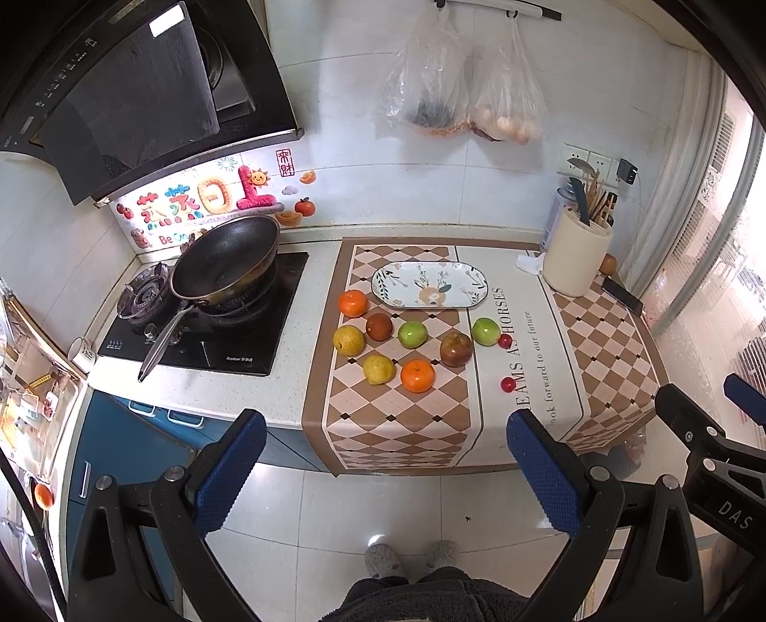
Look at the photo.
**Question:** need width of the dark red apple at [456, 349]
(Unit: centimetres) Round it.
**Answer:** Close to 6 cm.

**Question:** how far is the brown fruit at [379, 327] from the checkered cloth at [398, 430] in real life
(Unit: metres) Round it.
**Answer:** Looks like 0.21 m.

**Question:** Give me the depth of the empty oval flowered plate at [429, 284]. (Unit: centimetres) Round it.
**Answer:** It's 70 cm away.

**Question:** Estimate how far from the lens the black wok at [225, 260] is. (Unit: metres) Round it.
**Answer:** The black wok at [225, 260] sits about 0.71 m away.

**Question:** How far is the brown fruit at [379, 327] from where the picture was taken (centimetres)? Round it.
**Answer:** 59 cm.

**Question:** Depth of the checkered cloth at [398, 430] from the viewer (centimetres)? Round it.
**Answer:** 50 cm from the camera.

